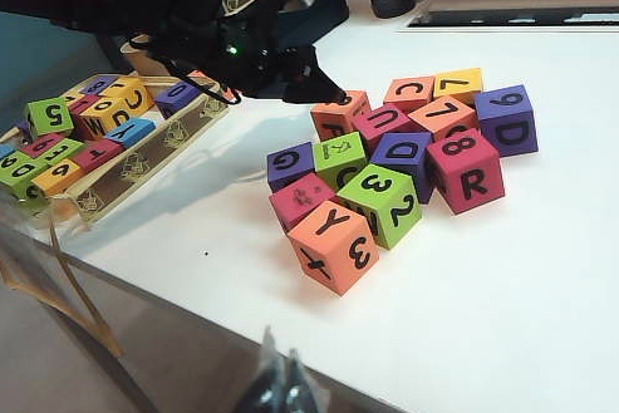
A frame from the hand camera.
Across, is the letter blocks bigger than 4.1 cm? Return JSON.
=> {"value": true}
